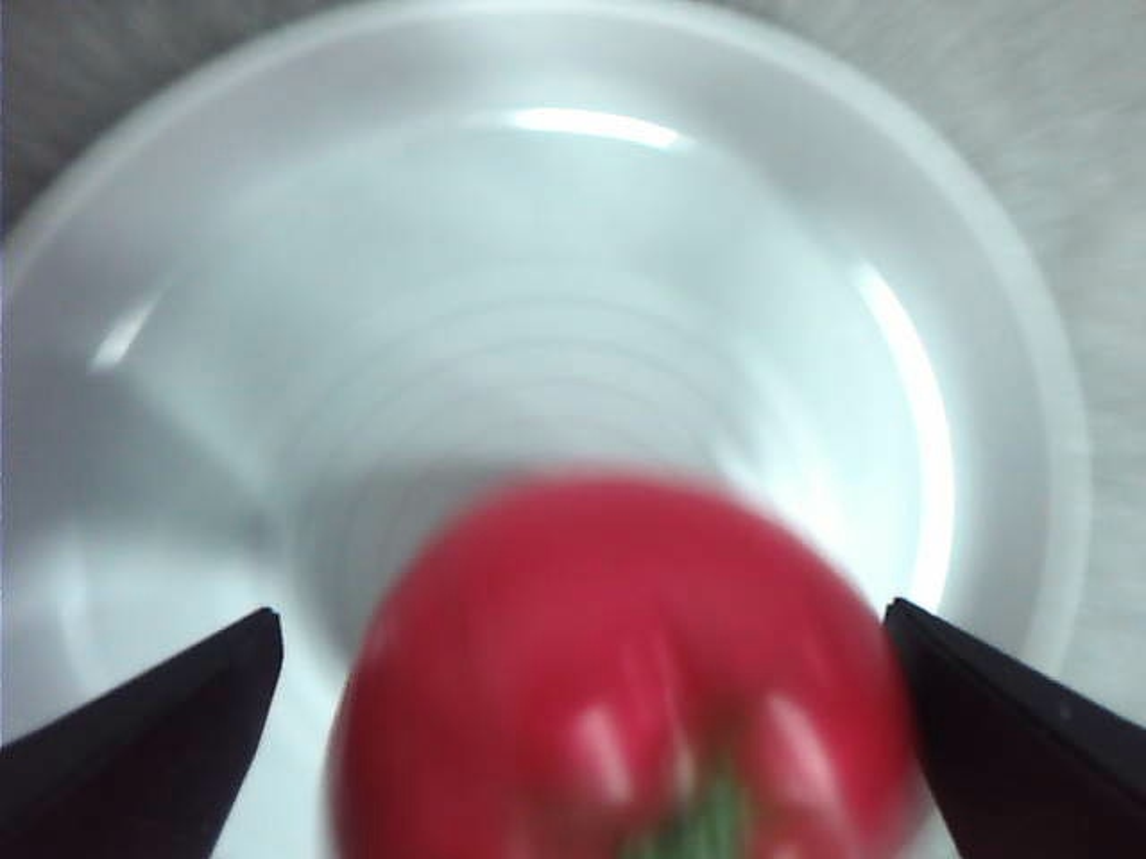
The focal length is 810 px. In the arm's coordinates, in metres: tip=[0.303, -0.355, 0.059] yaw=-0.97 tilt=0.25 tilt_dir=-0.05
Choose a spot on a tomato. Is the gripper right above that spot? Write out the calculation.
Tomato: at (627, 680)
Where the gripper would land: (592, 625)
Gap right in the picture ≈ 0.001 m
Gap up in the picture ≈ 0.002 m
Picture right, in the arm's axes = (cos(yaw), sin(yaw)) = (cos(-0.97), sin(-0.97)) = (0.565, -0.825)
Picture up, in the arm's axes = (-sin(yaw), cos(yaw)) = (0.825, 0.565)
Move = gap right × picture right + gap up × picture up = 0.001 × (0.565, -0.825) + 0.002 × (0.825, 0.565) = (0.002, 0.000) m
New position = tip + move = (0.303, -0.355) + (0.002, 0.000) = (0.305, -0.355) m
Length of the move = √(0.002² + 0.000²) = 0.002 m
Lined up (within 0.02 m)? 0.002 < 0.02, so yes
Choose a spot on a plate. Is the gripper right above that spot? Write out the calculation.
Plate: at (539, 269)
Where the gripper would land: (592, 625)
Gap right in the picture ≈ -0.005 m
Gap up in the picture ≈ 0.054 m
Picture right, in the arm's axes = (cos(yaw), sin(yaw)) = (cos(-0.97), sin(-0.97)) = (0.565, -0.825)
Picture up, in the arm's axes = (-sin(yaw), cos(yaw)) = (0.825, 0.565)
Move = gap right × picture right + gap up × picture up = -0.005 × (0.565, -0.825) + 0.054 × (0.825, 0.565) = (0.042, 0.035) m
New position = tip + move = (0.303, -0.355) + (0.042, 0.035) = (0.345, -0.320) m
Length of the move = √(0.042² + 0.035²) = 0.055 m
Lined up (within 0.02 m)? 0.055 ≥ 0.02, so no
